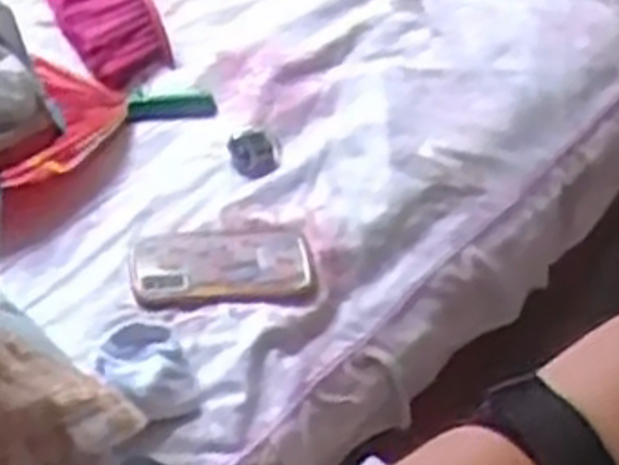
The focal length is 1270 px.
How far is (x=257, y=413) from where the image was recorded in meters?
1.092

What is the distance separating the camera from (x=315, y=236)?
125.4 centimetres

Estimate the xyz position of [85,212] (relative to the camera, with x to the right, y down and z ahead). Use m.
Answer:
(-0.219, -0.020, 1.235)

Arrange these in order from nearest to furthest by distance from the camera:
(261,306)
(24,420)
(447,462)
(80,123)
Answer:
(447,462) → (24,420) → (261,306) → (80,123)

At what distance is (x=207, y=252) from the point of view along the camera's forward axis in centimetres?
120.8

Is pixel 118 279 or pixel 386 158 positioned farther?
pixel 386 158

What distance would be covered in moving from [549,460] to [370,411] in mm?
775

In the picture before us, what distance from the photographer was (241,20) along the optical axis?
1.518m

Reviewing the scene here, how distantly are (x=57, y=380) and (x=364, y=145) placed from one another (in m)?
0.549

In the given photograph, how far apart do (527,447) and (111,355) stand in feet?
2.267

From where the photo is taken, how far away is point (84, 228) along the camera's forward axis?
1.220 meters

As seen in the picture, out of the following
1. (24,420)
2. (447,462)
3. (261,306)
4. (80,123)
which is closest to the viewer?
(447,462)

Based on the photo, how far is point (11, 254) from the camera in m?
1.180

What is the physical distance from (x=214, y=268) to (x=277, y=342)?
0.109 metres

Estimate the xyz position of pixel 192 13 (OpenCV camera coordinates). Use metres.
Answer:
(-0.140, -0.261, 1.521)

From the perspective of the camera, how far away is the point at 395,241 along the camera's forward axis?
4.209 ft

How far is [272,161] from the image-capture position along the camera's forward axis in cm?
132.6

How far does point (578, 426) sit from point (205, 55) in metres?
1.105

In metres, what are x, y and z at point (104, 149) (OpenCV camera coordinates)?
(-0.214, -0.087, 1.318)

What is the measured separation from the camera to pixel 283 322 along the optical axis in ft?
3.810

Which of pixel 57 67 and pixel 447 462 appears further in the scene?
pixel 57 67

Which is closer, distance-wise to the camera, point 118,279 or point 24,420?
point 24,420

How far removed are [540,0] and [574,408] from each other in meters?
1.239
